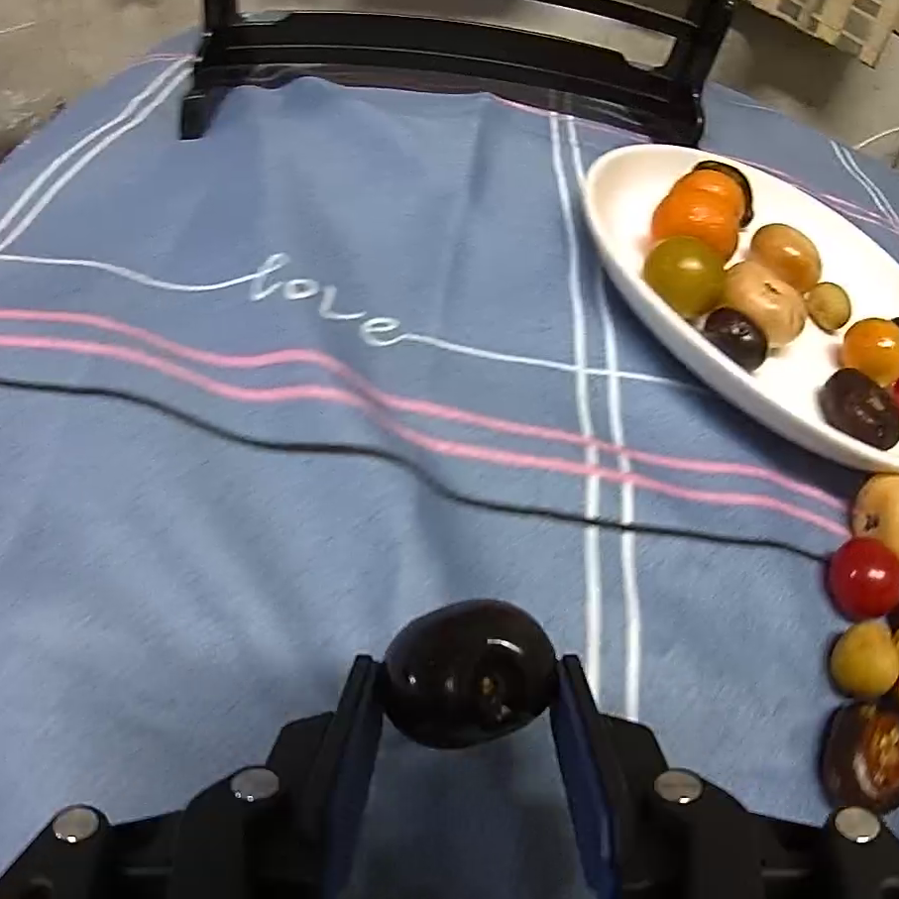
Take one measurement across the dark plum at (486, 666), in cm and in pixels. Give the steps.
Actual span ≈ 3.3 cm
Edges: (385, 705), (550, 642)
Span in the image = √((550 - 385)² + (705 - 642)²) = 177 px
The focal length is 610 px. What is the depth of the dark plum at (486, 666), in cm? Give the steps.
Distance from the camera = focal length · actual span / span in the image = 610 · 3.3 / 177 = 11.4 cm
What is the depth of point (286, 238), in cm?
25.1
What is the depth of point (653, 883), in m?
0.06
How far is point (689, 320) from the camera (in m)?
0.25
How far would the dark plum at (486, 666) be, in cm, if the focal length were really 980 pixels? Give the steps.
Distance from the camera = focal length · actual span / span in the image = 980 · 3.3 / 177 = 18.3 cm
